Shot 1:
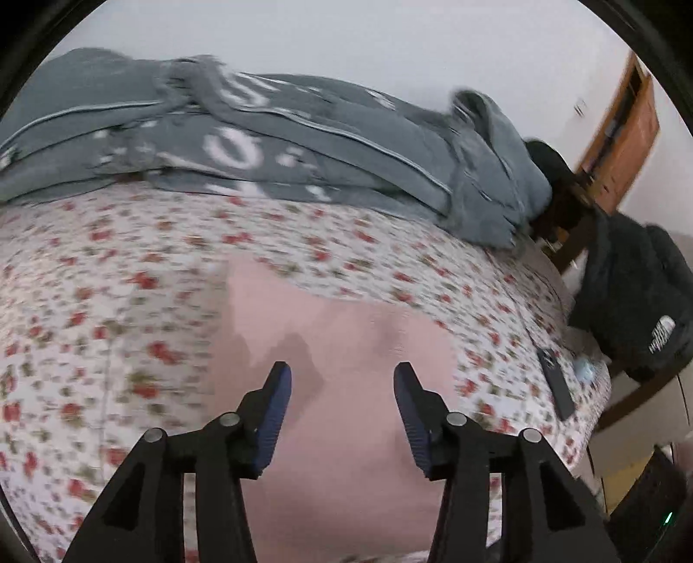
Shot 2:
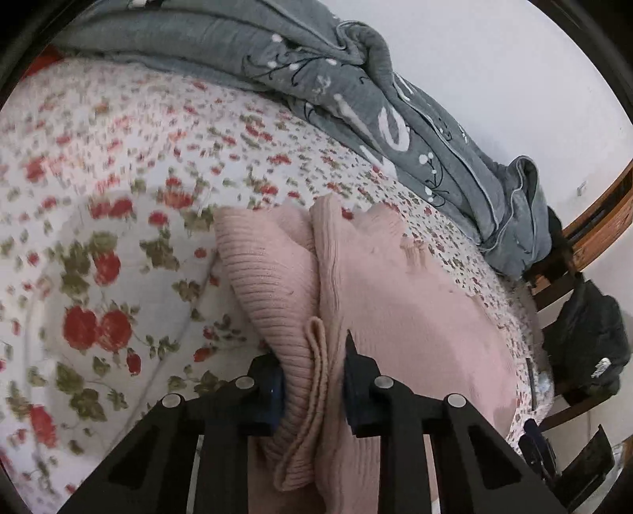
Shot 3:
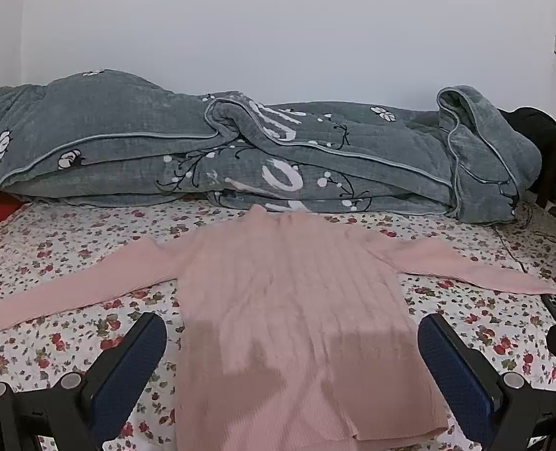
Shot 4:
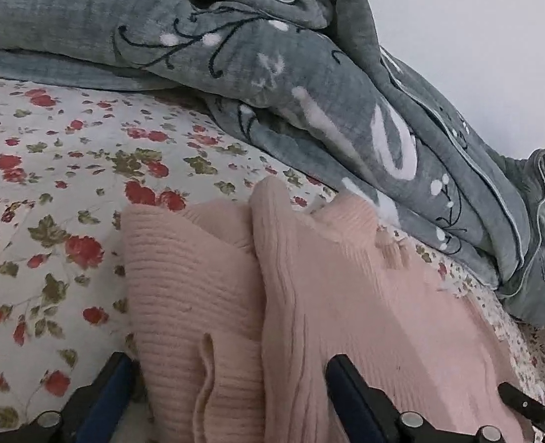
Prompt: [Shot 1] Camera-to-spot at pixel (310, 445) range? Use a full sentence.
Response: Along the camera's viewing axis, the spot at pixel (310, 445) is 19.1 centimetres out.

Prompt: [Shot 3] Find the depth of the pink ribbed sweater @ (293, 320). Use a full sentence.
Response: Looking through the camera, the pink ribbed sweater @ (293, 320) is about 42.1 centimetres away.

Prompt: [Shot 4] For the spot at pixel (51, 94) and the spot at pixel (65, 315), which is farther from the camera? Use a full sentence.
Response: Of the spot at pixel (51, 94) and the spot at pixel (65, 315), the camera is farther from the spot at pixel (51, 94).

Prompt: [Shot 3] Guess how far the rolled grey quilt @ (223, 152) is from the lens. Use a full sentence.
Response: The depth of the rolled grey quilt @ (223, 152) is 67.3 centimetres.

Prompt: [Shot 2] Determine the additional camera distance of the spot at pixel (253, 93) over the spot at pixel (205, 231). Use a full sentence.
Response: The depth of the spot at pixel (253, 93) minus the depth of the spot at pixel (205, 231) comes out to 19.0 centimetres.

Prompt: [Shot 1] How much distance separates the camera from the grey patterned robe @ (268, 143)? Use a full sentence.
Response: The camera is separated from the grey patterned robe @ (268, 143) by 38.2 centimetres.

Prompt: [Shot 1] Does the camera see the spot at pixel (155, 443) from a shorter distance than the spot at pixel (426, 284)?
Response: yep

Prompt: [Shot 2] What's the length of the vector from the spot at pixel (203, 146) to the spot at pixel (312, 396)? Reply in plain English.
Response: Straight-line distance, the spot at pixel (203, 146) to the spot at pixel (312, 396): 22.7 centimetres.

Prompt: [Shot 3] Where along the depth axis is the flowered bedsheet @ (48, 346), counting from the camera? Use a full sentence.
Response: From the lens, the flowered bedsheet @ (48, 346) is about 32.3 centimetres away.

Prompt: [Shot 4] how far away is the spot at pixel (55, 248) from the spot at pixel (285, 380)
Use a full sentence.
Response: The estimated distance from the spot at pixel (55, 248) to the spot at pixel (285, 380) is 11.4 centimetres.

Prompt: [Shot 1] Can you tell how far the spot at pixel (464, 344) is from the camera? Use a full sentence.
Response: The spot at pixel (464, 344) sits 34.0 centimetres from the camera.

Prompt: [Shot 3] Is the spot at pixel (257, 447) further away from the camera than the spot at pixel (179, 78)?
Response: nope

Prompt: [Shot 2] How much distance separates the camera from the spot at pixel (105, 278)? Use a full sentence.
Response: The camera sees the spot at pixel (105, 278) at a depth of 9.6 centimetres.

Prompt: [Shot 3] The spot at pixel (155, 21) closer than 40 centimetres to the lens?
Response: nope

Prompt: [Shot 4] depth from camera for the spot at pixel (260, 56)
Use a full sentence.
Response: The camera sees the spot at pixel (260, 56) at a depth of 23.8 centimetres.

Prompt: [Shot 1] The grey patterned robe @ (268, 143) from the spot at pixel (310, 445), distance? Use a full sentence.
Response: From the grey patterned robe @ (268, 143) to the spot at pixel (310, 445) it is 43.8 centimetres.

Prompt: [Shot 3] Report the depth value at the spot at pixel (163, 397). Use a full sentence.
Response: Relative to the camera, the spot at pixel (163, 397) sits at a depth of 30.2 centimetres.

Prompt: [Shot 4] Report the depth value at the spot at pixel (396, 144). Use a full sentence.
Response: The distance between the lens and the spot at pixel (396, 144) is 30.9 centimetres.

